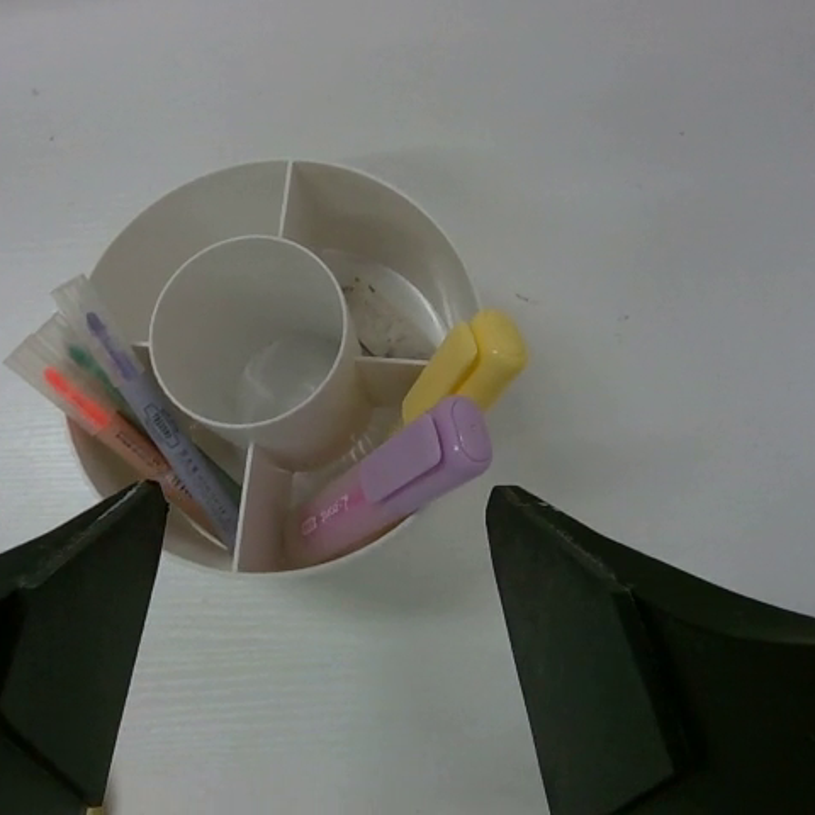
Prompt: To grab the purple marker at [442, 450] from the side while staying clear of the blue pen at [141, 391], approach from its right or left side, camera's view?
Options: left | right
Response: right

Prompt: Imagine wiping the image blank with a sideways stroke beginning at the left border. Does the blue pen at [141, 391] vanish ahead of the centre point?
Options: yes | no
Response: yes

